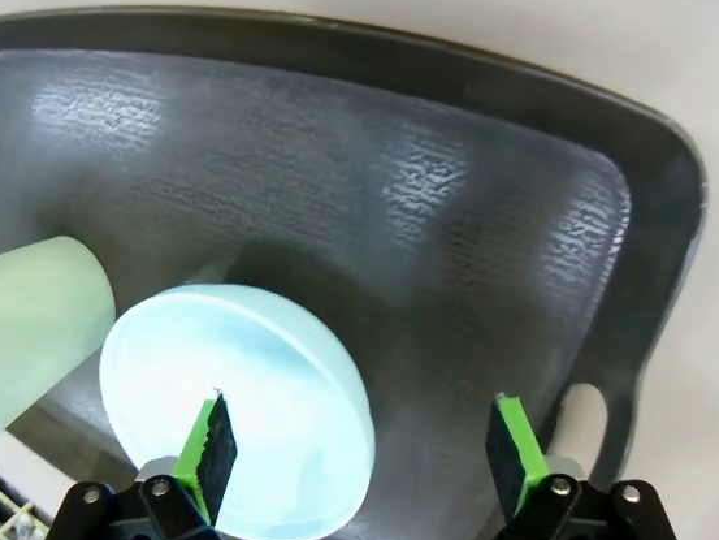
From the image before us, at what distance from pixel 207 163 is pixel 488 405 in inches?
6.10

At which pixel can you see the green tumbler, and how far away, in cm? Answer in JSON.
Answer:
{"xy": [12, 331], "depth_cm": 15.3}

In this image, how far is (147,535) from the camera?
3.35 inches

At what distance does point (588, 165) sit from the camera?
15.0cm

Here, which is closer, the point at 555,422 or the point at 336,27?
the point at 336,27

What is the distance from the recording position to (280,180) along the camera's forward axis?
18.0 centimetres

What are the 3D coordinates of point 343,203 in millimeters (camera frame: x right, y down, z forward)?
(-6, -25, 177)

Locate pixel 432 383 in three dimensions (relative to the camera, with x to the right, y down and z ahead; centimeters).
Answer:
(3.0, 4.7, 19.1)

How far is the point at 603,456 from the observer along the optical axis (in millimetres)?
154

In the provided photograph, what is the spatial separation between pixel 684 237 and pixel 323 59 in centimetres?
13.7

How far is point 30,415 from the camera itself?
279 mm

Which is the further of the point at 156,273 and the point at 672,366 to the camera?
the point at 156,273

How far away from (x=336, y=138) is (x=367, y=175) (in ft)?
0.06

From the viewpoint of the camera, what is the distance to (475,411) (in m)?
0.19

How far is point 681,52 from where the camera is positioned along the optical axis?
129 millimetres

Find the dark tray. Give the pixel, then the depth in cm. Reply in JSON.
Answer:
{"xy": [453, 212], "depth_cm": 16.8}

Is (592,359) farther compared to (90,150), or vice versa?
(90,150)

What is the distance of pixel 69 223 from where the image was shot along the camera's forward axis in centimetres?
21.6

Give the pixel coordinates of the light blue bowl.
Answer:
(238,409)

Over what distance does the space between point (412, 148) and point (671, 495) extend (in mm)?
213
